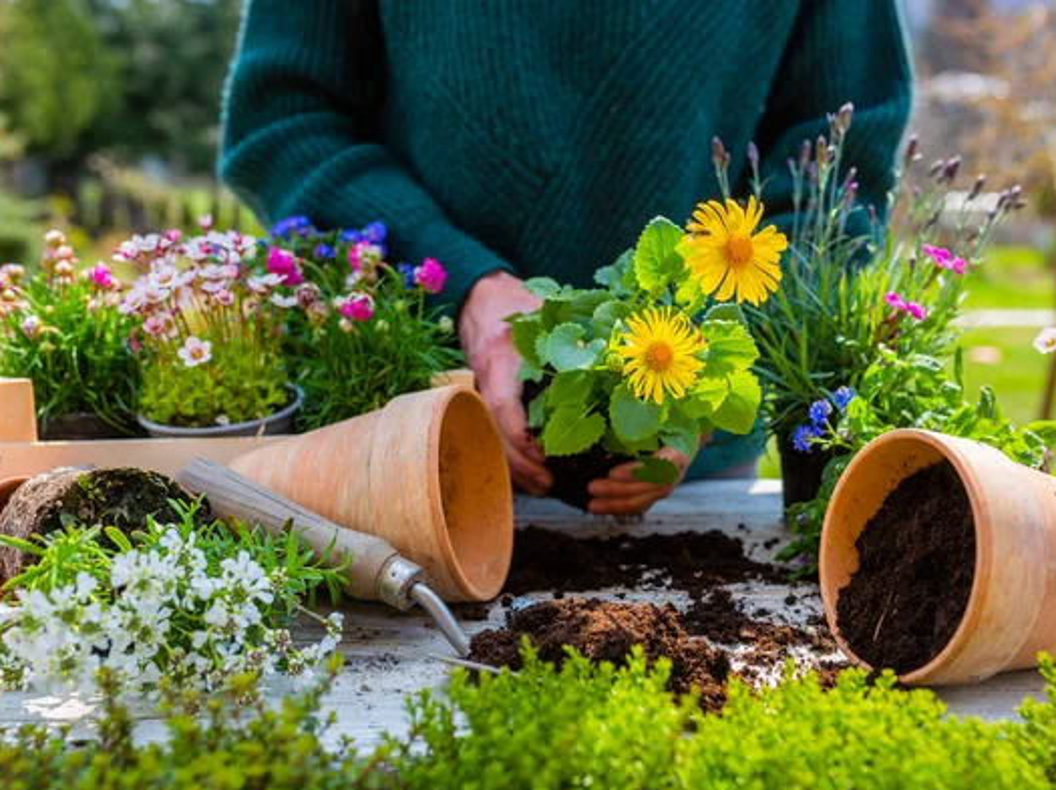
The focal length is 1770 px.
In the real scene, the terracotta pot seen at (x=409, y=485) and the garden trowel seen at (x=322, y=535) are separated by 56 mm, point to point.
Tip to tip, the clay pot rim seen at (x=980, y=547) measures about 127 mm.
Measured across, the small potted plant seen at (x=859, y=282) comes to 179 mm.
Between the clay pot rim seen at (x=980, y=547) and the small potted plant seen at (x=859, y=282), the more distant from the lens is the small potted plant.
